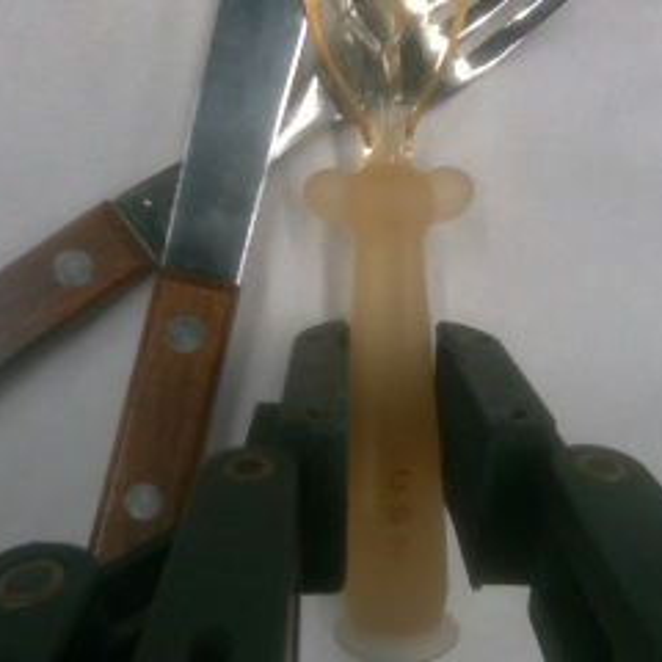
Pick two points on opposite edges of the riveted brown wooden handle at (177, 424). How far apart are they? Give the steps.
Actual span ≈ 1.3 cm
Edge pixels: (126, 412), (206, 432)
Span in the image = √((206 − 126)² + (432 − 412)²) = 82 px
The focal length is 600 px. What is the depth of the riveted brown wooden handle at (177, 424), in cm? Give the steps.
Distance = focal length × actual span / span in the image = 600 × 1.3 / 82 = 9.5 cm
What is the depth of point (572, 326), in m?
0.116
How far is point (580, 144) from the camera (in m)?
0.115
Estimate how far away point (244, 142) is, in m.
0.100
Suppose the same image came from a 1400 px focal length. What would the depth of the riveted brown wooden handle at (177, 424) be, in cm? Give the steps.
Distance = focal length × actual span / span in the image = 1400 × 1.3 / 82 = 22.2 cm
